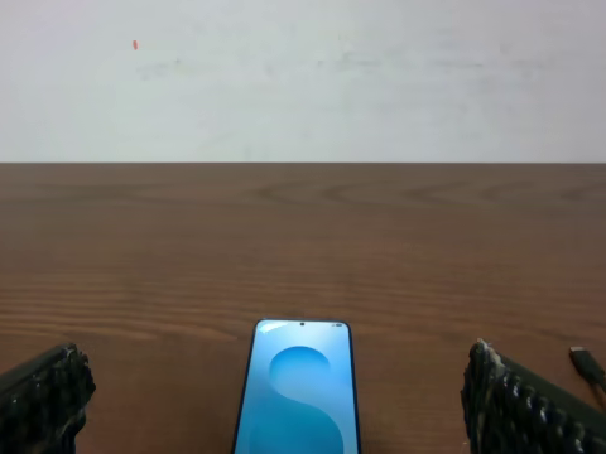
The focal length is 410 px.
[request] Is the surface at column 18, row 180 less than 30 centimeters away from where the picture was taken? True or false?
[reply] False.
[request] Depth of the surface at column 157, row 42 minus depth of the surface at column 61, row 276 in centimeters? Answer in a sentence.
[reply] It's 15.0 centimeters deeper.
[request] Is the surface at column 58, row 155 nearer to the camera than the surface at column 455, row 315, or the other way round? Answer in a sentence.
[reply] Pretty sure it's the surface at column 455, row 315.
